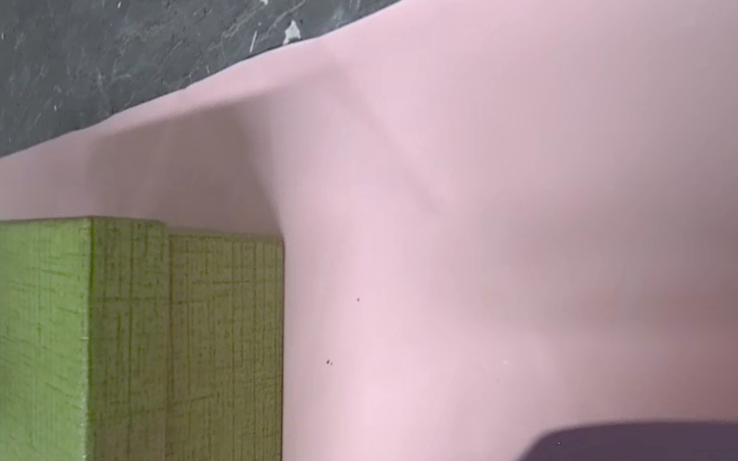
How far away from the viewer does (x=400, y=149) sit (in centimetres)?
17.9

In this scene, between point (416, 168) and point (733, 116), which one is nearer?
point (733, 116)

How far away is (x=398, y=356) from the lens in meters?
0.176

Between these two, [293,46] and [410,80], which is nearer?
[410,80]

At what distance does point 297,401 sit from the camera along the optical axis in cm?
20.6

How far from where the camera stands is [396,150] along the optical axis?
179 mm

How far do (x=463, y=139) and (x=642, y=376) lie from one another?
0.076 metres

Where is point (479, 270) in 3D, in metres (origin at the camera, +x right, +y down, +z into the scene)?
(0.031, 0.011, 0.158)

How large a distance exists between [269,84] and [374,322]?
0.324 ft

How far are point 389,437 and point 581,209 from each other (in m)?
0.090

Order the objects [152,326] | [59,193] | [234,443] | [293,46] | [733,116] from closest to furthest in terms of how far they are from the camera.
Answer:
[733,116]
[152,326]
[234,443]
[293,46]
[59,193]

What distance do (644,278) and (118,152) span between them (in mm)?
267

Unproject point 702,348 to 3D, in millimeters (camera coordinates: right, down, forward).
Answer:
(74, 25, 121)

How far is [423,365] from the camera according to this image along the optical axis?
0.554ft

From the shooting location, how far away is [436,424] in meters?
0.165

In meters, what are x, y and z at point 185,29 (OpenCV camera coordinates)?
(-0.084, -0.084, 0.264)

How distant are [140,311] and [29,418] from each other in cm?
5.8

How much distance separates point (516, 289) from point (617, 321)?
0.089 feet

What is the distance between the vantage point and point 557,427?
14.1 cm

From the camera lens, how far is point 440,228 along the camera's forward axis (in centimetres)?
16.8

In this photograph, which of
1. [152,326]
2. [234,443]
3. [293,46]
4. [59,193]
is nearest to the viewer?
[152,326]

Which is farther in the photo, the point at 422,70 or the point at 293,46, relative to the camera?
the point at 293,46

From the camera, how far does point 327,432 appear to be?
7.68 inches
